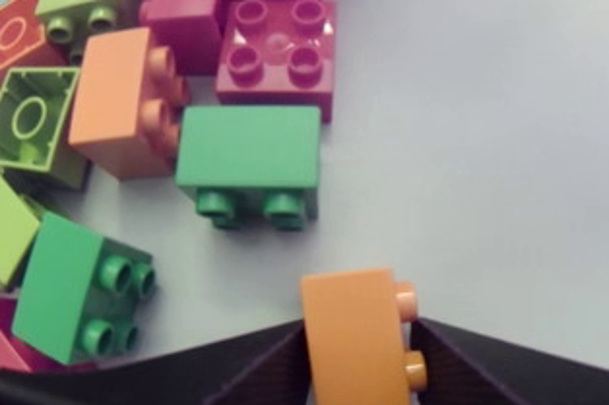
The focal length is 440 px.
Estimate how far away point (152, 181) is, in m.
0.120
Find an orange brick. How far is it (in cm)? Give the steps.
Position in the image: (355, 345)
Edge pixels: (310, 353), (404, 339)
Span in pixels = √((404 - 310)² + (353 - 339)²) = 95 px
True span ≈ 2.0 cm
Distance from the camera = focal length · true span / span in pixels = 440 · 2.0 / 95 = 9.3 cm
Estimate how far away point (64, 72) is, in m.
0.102
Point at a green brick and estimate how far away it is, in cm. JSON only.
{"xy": [251, 165], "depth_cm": 9.2}
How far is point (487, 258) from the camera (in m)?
0.124
